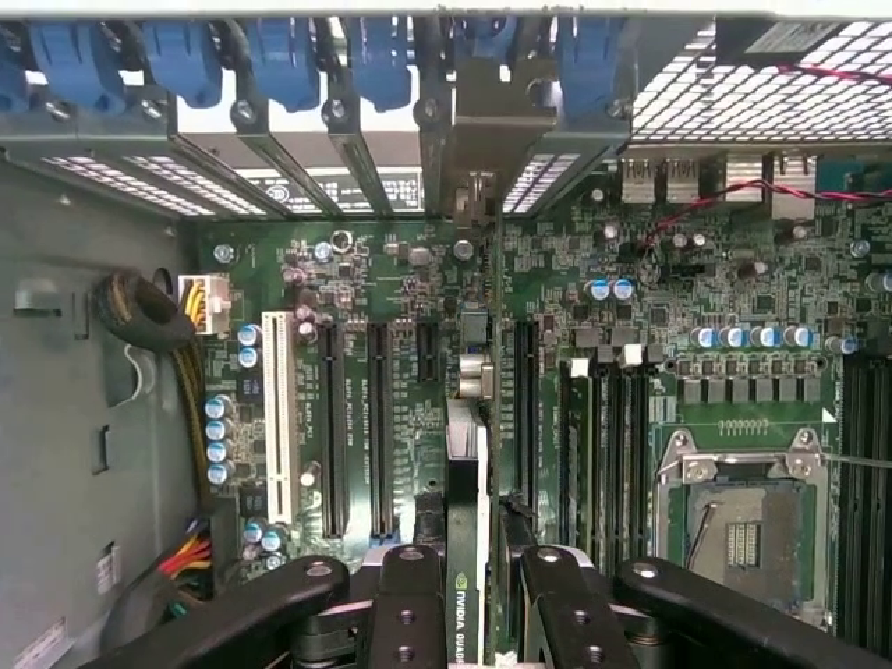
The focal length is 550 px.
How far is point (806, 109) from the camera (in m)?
0.159
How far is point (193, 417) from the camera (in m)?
0.226
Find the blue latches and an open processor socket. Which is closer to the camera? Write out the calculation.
Blue latches: at (279, 64), depth: about 10.6 cm
Open processor socket: at (737, 514), depth: about 23.7 cm
Depths: 10.6 < 23.7
Answer: blue latches
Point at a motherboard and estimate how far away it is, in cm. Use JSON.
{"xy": [377, 265], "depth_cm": 23.0}
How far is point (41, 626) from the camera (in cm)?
14.6
